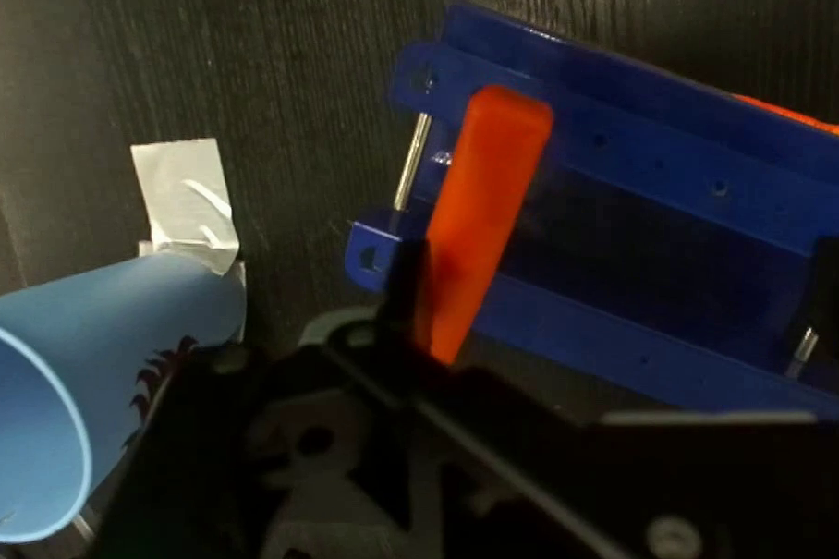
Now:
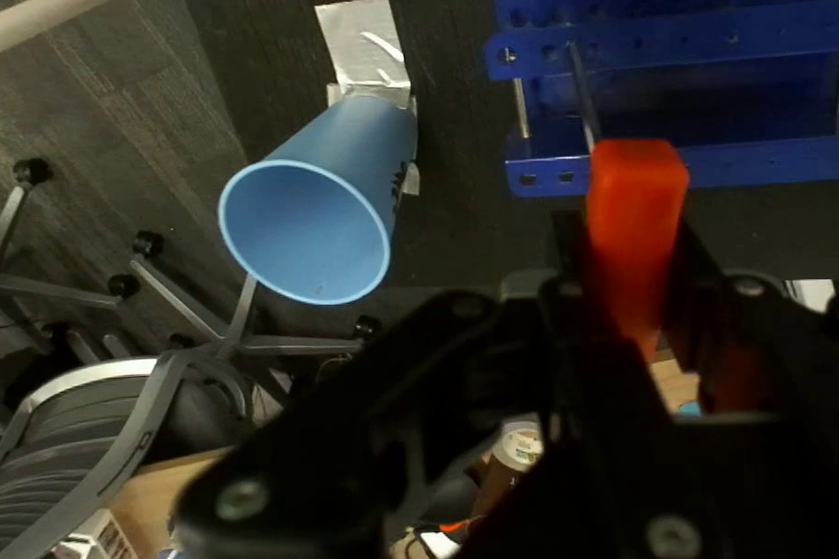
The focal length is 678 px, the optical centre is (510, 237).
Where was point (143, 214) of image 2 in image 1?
hidden
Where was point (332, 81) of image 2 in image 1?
[145, 238]
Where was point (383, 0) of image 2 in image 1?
[211, 142]
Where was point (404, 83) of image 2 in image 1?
[231, 245]
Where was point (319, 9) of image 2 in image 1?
[135, 150]
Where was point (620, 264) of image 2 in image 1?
moved
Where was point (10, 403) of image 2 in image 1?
out of view
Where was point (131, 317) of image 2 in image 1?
hidden
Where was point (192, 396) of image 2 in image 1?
out of view
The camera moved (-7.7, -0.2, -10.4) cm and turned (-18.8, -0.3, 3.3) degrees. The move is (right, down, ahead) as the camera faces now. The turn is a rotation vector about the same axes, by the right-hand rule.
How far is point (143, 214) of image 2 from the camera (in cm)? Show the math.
In image 1: hidden, so can't triangulate
Depth by eye ~ 187.5 cm
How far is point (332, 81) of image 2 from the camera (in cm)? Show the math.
In image 1: (145, 238)
Lens distortion: small
Corrected for the turn = (145, 238) rotated by (18.8, 0.3, -3.3) degrees = (125, 30)
Disparity in x = 125 - 332 = -207 px
Pixels from centre = 125 - 510 = -385 px
Depth = (focal length * move right - pixels from centre * move ahead) / disparity = (678 * (-7.7) - (-385) * (-10.4)) / (-207) = (-5220.6 - 4004) / (-207) = -9224.6 / (-207) = 44.6 cm
